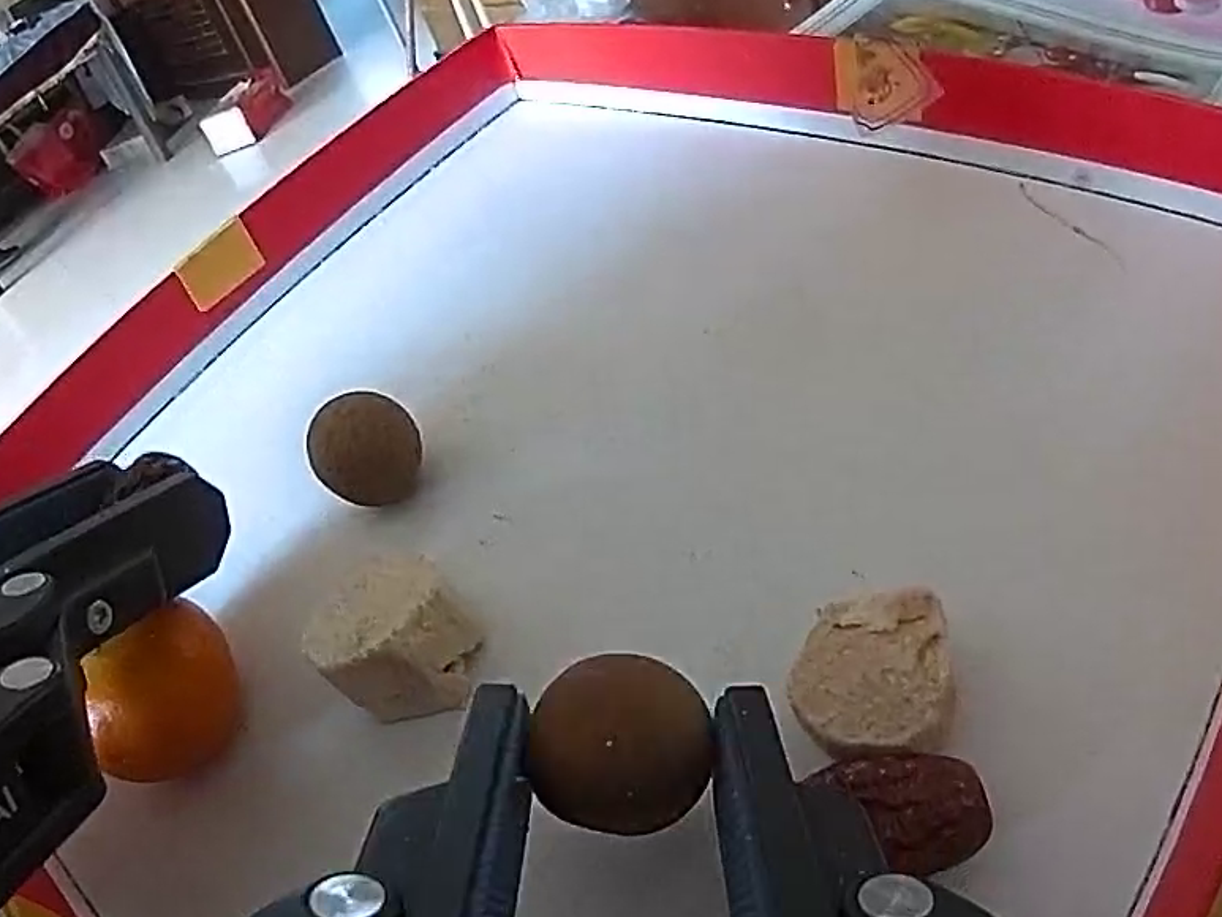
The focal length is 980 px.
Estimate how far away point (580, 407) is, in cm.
20.0
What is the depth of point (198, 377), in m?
0.25
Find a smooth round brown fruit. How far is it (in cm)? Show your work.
Location: (617, 735)
Edges: (610, 831), (632, 655)
Apparent span = sqrt((632 - 610)**2 + (831 - 655)**2) = 177 px
Real span ~ 2.1 cm
Distance = focal length * real span / apparent span = 980 * 2.1 / 177 = 11.6 cm
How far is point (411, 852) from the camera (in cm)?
8.8
